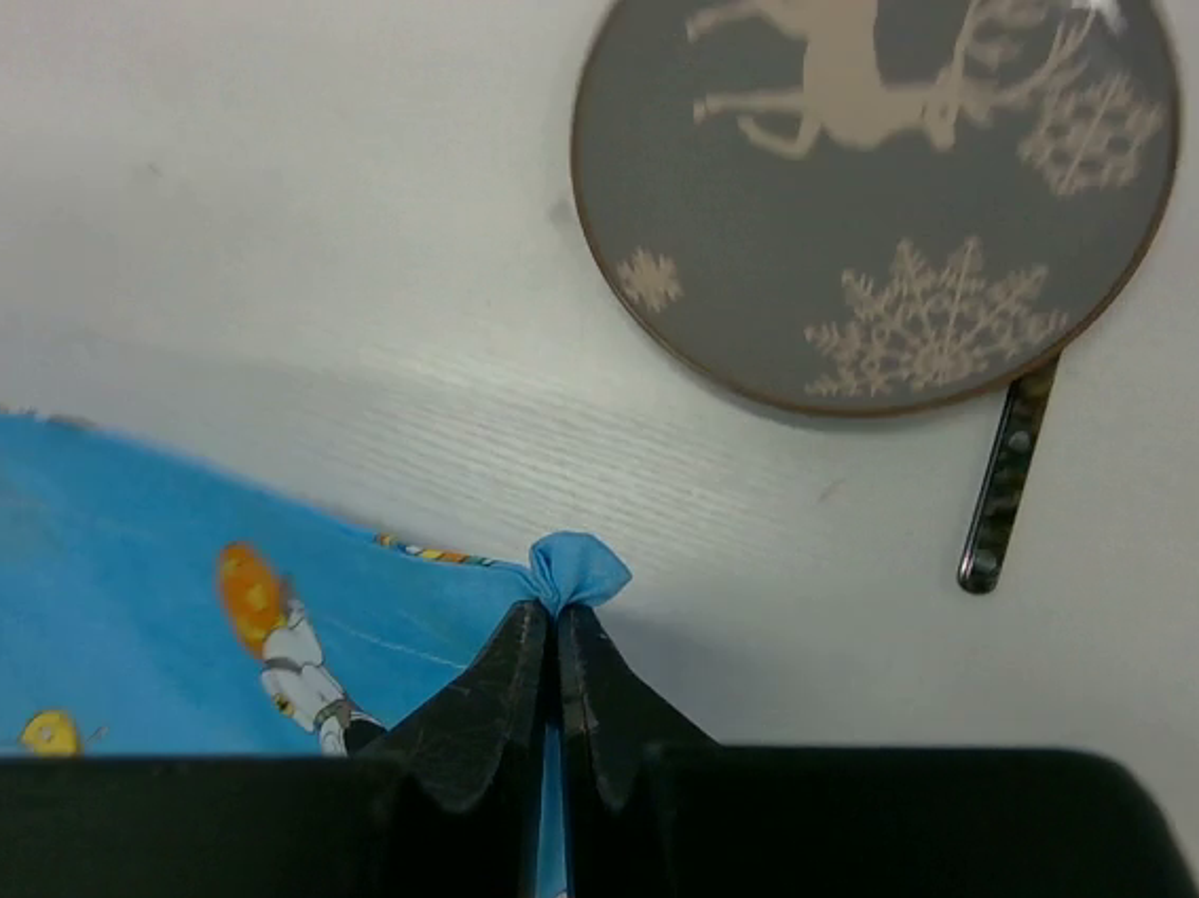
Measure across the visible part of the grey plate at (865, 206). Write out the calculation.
Actual span ≈ 20.4 cm
Opposite edges: (580, 208), (1161, 208)
Span in the image = 1161 - 580 = 581 px
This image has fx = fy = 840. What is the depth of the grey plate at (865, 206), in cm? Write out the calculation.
Depth = focal length * actual span / span in the image = 840 * 20.4 / 581 = 29.5 cm
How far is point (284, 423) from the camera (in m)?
0.354
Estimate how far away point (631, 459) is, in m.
0.329
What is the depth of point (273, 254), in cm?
36.1
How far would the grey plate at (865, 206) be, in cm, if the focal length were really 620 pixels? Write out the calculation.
Depth = focal length * actual span / span in the image = 620 * 20.4 / 581 = 21.8 cm
